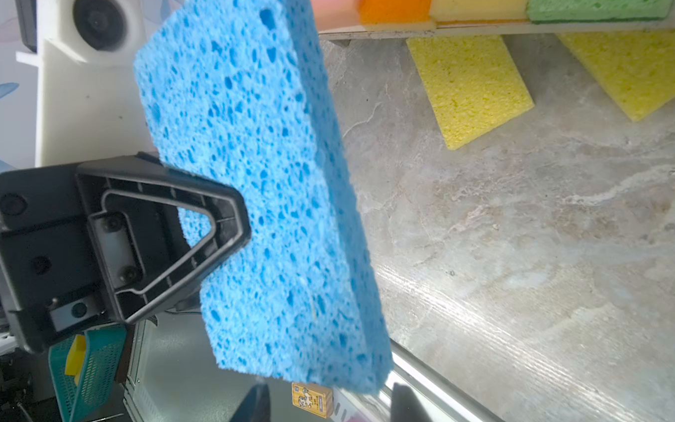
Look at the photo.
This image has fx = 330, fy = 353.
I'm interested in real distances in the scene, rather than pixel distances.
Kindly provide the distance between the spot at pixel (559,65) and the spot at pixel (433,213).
Around 160 mm.
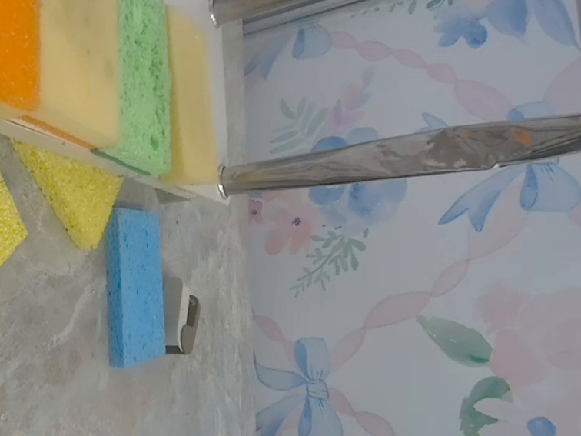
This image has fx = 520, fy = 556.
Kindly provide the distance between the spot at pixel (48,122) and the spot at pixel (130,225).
Around 207 mm.
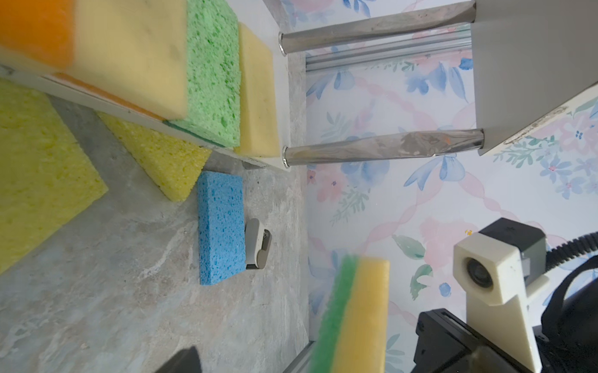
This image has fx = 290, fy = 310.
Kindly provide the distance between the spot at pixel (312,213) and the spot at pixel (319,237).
Around 66 mm.
